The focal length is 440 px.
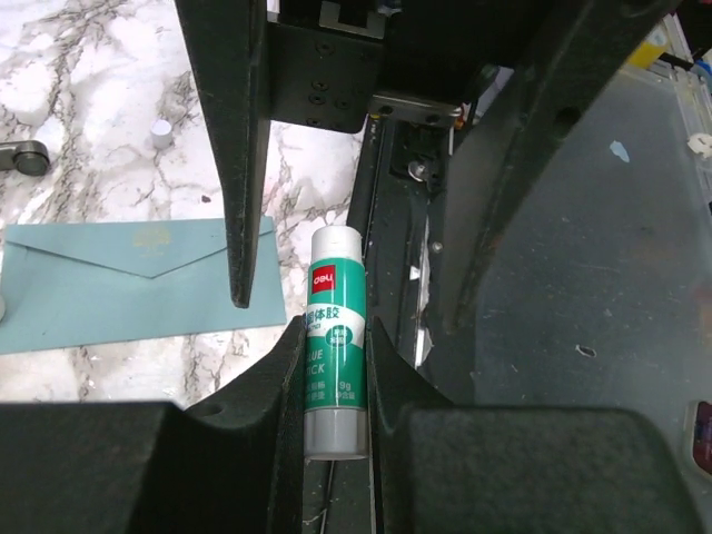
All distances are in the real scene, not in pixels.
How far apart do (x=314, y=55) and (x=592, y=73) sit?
3.28 inches

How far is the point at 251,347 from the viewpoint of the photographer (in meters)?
0.376

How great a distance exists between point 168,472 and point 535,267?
516 millimetres

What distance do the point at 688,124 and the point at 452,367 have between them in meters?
0.656

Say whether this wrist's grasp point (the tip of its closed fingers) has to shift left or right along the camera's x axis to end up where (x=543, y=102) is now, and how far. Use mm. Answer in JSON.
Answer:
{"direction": "right", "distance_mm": 57}

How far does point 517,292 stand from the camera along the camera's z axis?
1.572 feet

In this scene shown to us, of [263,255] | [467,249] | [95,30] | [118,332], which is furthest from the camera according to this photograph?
[95,30]

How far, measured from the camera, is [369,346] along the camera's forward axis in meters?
0.119

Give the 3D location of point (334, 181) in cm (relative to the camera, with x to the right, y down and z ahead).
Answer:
(-2.8, -9.8, 47.5)

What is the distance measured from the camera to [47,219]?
0.372 meters

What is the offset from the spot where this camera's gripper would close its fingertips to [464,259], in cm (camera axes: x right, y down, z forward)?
(4.3, -2.3, 0.1)

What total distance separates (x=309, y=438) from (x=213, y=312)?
0.298 m

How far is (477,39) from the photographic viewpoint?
13.0 centimetres

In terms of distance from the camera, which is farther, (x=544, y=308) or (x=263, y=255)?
(x=544, y=308)

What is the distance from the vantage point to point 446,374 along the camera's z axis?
1.360ft

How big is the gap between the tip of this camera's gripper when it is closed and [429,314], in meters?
0.299

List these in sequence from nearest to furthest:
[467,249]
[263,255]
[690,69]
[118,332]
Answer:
1. [467,249]
2. [118,332]
3. [263,255]
4. [690,69]

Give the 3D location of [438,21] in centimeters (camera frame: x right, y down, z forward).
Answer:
(2.3, -7.3, 12.5)

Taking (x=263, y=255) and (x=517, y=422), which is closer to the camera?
(x=517, y=422)

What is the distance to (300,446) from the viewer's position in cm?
8.6

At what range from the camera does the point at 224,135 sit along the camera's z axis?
122 mm

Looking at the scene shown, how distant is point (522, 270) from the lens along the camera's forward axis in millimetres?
494

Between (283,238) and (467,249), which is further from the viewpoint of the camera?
(283,238)

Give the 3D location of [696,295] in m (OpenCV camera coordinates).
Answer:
(0.440, 0.030, 0.562)

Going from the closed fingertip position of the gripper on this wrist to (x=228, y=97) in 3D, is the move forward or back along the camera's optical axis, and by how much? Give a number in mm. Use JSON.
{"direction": "back", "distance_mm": 33}

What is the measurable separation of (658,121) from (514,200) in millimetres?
757
